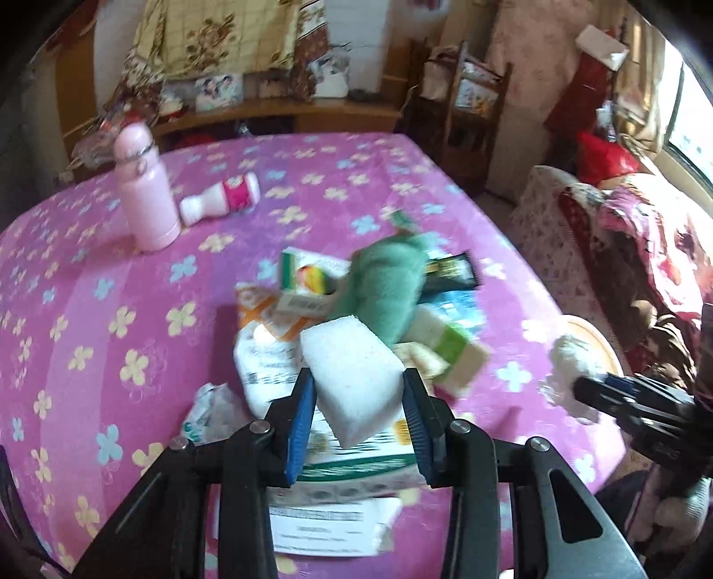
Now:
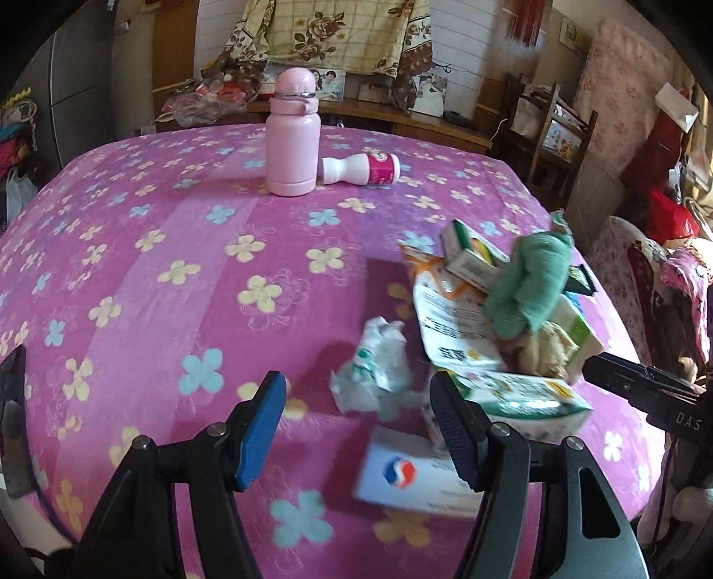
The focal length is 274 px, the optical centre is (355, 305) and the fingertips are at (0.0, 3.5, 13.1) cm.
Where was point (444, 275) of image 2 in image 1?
[276, 317]
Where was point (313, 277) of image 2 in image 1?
[172, 341]
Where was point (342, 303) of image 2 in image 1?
[193, 364]
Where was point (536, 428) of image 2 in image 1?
[362, 484]
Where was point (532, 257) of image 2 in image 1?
[365, 279]
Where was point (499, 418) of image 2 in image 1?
[307, 484]
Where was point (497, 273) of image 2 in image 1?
[331, 302]
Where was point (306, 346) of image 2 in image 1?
[169, 412]
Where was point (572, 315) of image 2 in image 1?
[438, 327]
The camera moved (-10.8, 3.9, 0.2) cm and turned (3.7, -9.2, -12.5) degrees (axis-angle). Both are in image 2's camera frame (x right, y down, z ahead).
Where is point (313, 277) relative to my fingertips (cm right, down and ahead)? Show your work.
Match in image 1: (172, 341)
Lens distortion: too large to triangulate
Depth by eye ≈ 24.2 cm
Right of the camera = (x − centre x) × depth / focal length = (313 − 355) × 24.2 / 274 = -3.7 cm
Down from the camera = (y − centre y) × depth / focal length = (277 − 305) × 24.2 / 274 = -2.5 cm
Offset = (right, down, depth) − fingertips = (-3.7, -2.5, 24.2) − (0.0, 3.5, 13.1) = (-3.7, -6.0, 11.1) cm
Between the fingers? no
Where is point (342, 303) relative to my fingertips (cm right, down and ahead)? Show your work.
Match in image 1: (193, 364)
Lens distortion: too large to triangulate
Depth by eye ≈ 22.7 cm
Right of the camera = (x − centre x) × depth / focal length = (342 − 355) × 22.7 / 274 = -1.1 cm
Down from the camera = (y − centre y) × depth / focal length = (303 − 305) × 22.7 / 274 = -0.2 cm
Offset = (right, down, depth) − fingertips = (-1.1, -0.2, 22.7) − (0.0, 3.5, 13.1) = (-1.1, -3.7, 9.6) cm
Between the fingers? no
